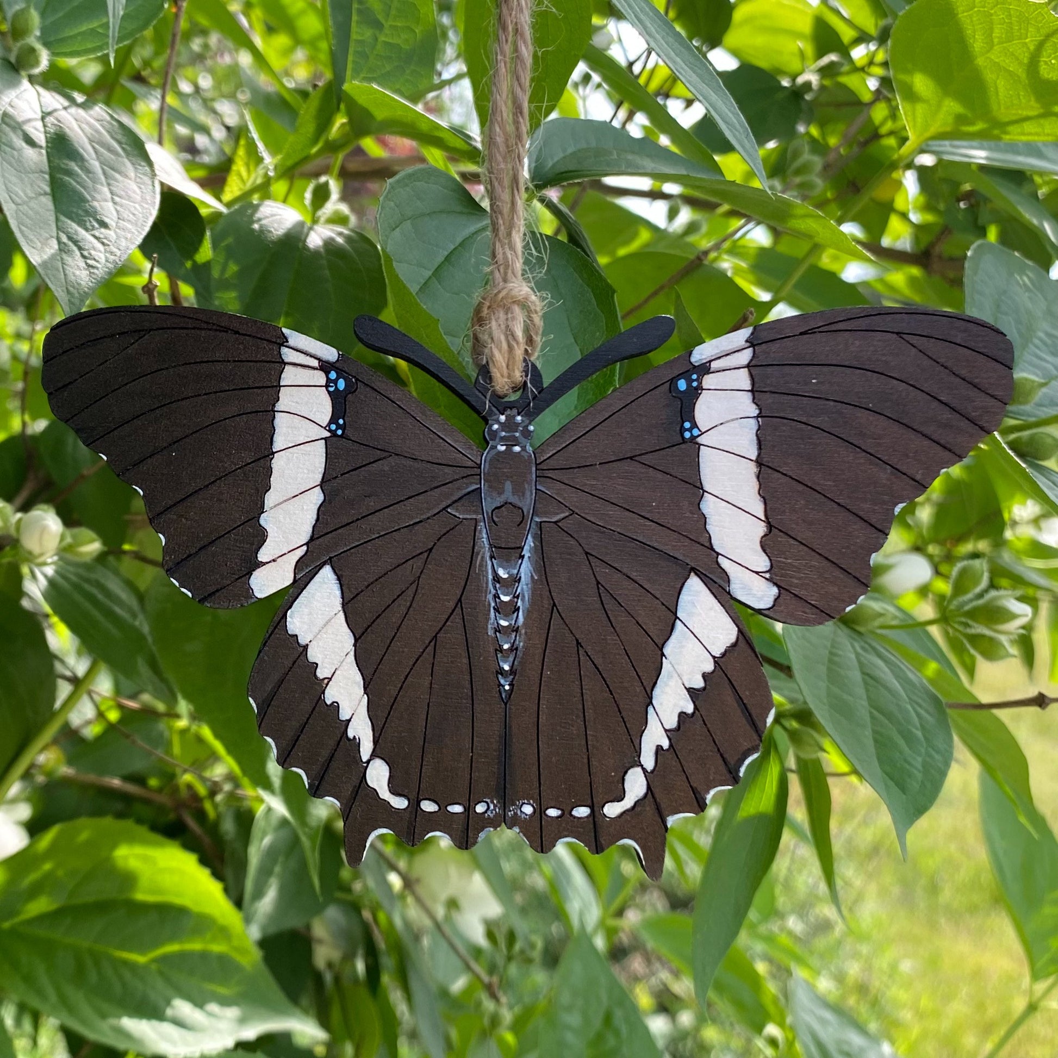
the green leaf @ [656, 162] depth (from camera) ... 17.4 cm
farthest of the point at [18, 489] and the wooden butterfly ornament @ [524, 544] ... The point at [18, 489]
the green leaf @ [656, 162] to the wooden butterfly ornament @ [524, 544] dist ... 4.9 cm
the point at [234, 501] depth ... 15.9 cm
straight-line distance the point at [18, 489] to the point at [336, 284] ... 7.4 cm
